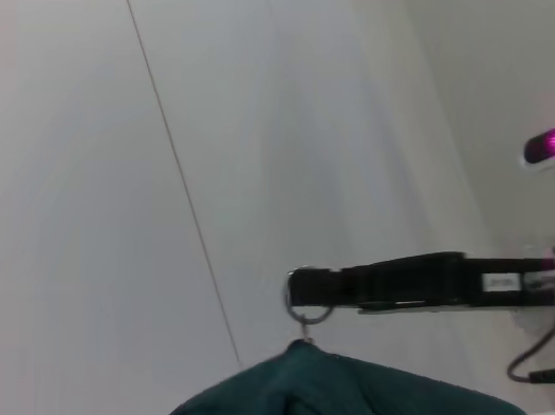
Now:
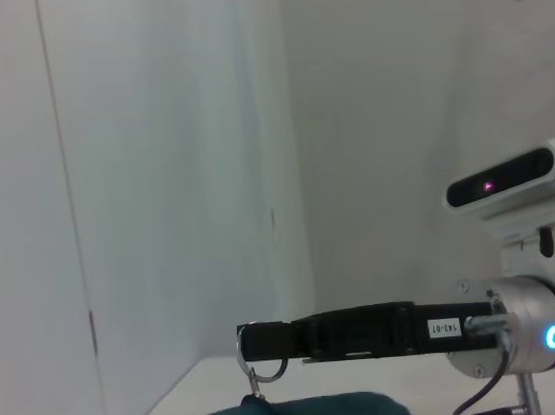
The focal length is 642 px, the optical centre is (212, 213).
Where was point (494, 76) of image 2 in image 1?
out of view
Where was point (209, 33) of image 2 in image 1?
[347, 125]
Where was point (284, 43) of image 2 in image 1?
[445, 118]
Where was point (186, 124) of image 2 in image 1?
[331, 208]
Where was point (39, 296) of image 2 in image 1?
[195, 366]
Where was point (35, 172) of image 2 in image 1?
[180, 264]
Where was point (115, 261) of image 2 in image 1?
[269, 336]
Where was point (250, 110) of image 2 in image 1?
[408, 186]
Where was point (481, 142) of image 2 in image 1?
out of view
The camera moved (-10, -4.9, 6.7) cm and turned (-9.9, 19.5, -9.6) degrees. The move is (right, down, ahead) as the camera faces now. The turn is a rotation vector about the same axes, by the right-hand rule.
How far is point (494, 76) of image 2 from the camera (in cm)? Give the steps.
Same point in image 1: out of view, so can't triangulate
Depth by eye ≈ 143.6 cm
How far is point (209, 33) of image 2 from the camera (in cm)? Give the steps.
Same point in image 1: (347, 125)
Lens distortion: small
Without the rotation = (347, 125) rotated by (9.9, -19.5, 9.6) degrees = (150, 16)
Disparity in x = 150 − 209 = -59 px
Pixels from centre = 150 − 212 = -62 px
Depth = (focal length × move right − pixels from centre × move ahead) / disparity = (642 × (-10) − (-62) × 6.7) / (-59) = (-6420 − (-415.4)) / (-59) = -6004.6 / (-59) = 101.8 cm
